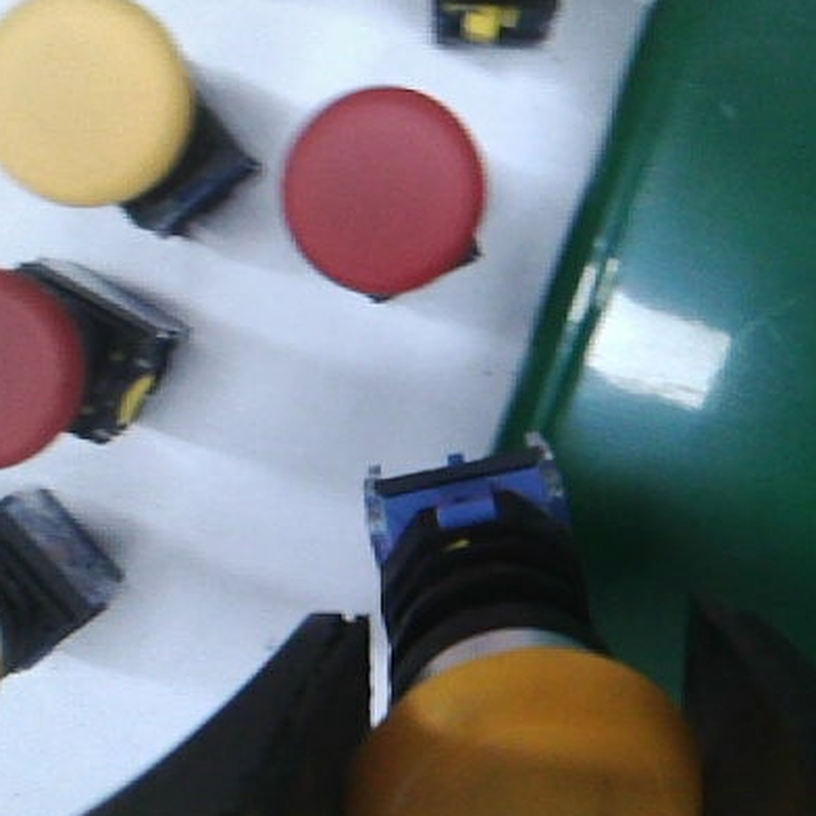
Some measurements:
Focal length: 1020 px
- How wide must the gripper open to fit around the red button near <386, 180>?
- 3.7 cm
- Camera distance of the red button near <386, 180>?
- 18.9 cm
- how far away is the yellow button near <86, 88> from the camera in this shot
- 18.3 cm
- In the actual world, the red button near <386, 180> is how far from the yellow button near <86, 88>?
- 5.4 cm
